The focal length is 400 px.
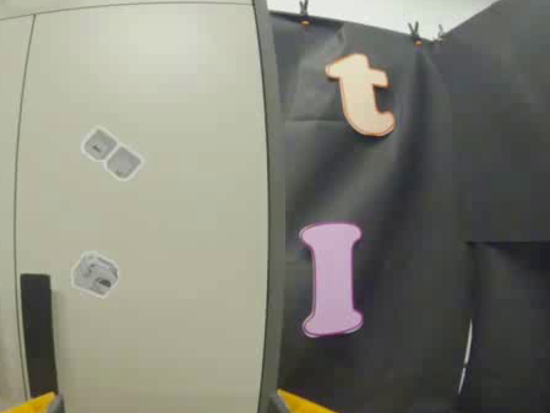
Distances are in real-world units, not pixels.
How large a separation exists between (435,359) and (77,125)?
1.132 metres

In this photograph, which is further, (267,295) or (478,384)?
(478,384)

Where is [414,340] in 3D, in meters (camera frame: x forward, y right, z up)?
(1.019, 0.421, -0.404)

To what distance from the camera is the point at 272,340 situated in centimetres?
36.3

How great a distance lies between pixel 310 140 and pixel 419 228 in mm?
401

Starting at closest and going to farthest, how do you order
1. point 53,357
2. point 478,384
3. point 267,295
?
point 53,357
point 267,295
point 478,384

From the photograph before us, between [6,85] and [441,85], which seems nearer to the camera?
[6,85]

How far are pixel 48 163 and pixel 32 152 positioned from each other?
2.3cm

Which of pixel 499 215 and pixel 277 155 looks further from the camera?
pixel 499 215

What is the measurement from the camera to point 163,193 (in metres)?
0.353

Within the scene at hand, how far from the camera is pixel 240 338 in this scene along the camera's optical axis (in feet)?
1.175

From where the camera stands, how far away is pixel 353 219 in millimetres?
999

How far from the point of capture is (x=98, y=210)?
1.109 ft

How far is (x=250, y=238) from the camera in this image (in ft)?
1.204

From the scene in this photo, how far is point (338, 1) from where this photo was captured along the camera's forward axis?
1.126 metres

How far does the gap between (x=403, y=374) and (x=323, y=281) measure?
0.423 m

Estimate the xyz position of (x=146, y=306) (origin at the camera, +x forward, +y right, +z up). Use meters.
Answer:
(0.340, -0.118, -0.107)

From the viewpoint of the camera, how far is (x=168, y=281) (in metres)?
0.347

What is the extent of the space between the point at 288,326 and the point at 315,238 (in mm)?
255

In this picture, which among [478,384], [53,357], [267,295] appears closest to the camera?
[53,357]

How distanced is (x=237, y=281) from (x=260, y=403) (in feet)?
0.496

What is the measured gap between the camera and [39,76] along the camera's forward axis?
0.337 m

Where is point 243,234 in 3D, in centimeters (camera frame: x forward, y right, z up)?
(36.6, -2.9, -3.0)
